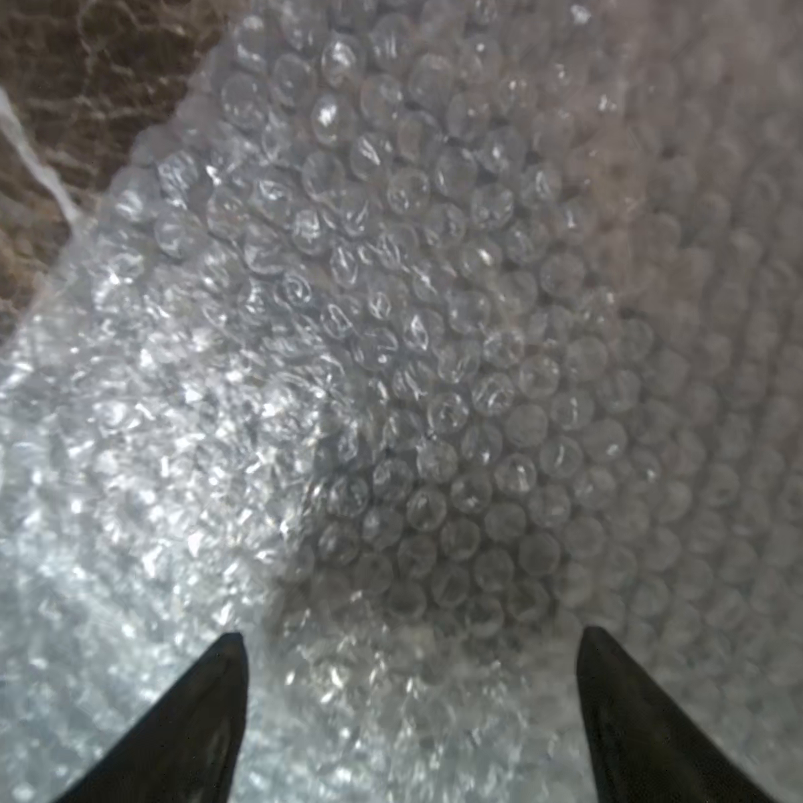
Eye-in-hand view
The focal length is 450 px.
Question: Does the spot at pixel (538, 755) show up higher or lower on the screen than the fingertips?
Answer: Lower.

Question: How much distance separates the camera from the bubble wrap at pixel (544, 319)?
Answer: 10.1 cm.

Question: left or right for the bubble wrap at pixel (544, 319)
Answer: Right.

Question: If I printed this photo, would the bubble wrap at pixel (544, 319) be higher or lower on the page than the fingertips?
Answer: Higher.

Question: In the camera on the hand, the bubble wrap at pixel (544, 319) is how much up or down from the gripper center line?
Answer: 5.7 cm up.

